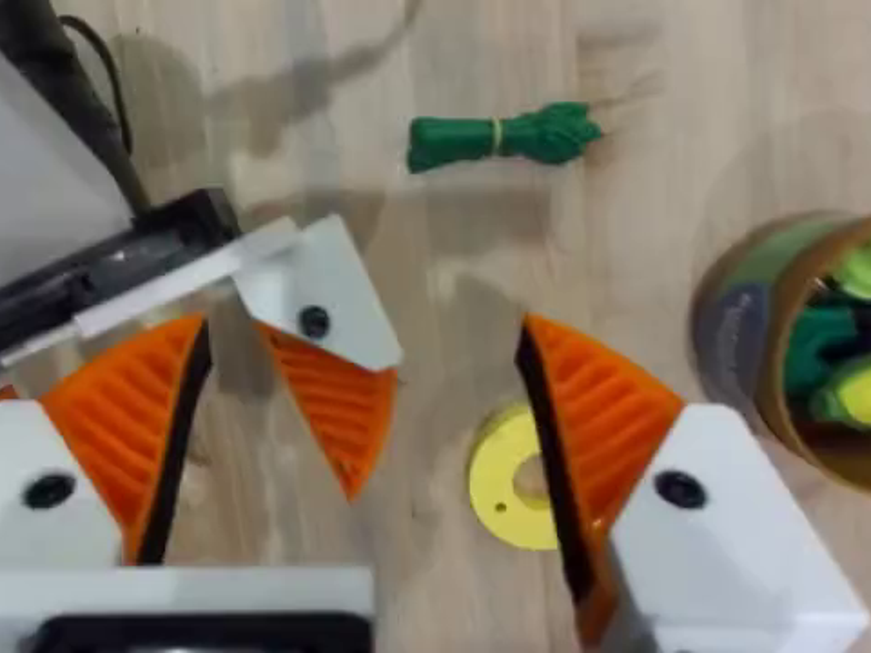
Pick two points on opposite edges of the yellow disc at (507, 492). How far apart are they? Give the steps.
Physical size ≈ 8.2 cm
Edges: (494, 417), (518, 547)
Size in pixels = √((518 − 494)² + (547 − 417)²) = 132 px
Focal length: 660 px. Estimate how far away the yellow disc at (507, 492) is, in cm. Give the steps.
Distance = focal length × physical size / size in pixels = 660 × 8.2 / 132 = 41.0 cm
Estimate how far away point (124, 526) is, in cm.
11.4
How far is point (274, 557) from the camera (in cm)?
42.3
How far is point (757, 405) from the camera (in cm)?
32.4
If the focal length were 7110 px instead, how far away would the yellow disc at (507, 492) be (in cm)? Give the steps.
Distance = focal length × physical size / size in pixels = 7110 × 8.2 / 132 = 441.7 cm
